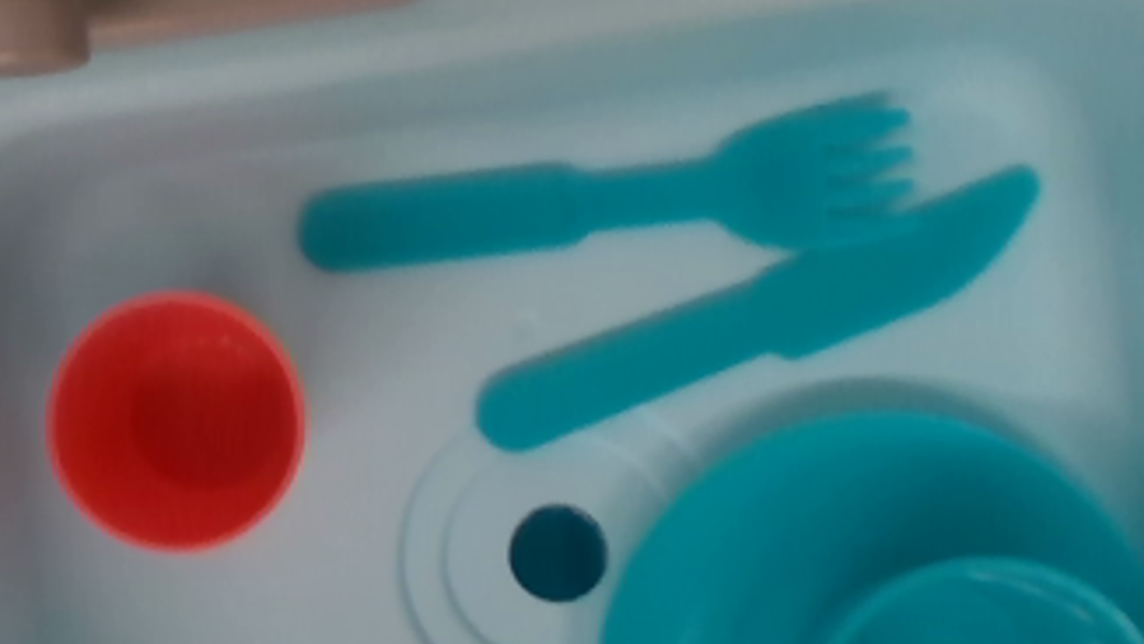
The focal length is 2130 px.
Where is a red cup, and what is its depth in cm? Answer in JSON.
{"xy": [180, 407], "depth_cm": 38.7}
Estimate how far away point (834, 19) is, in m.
0.334
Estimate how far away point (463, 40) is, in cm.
32.3
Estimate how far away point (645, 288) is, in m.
0.383
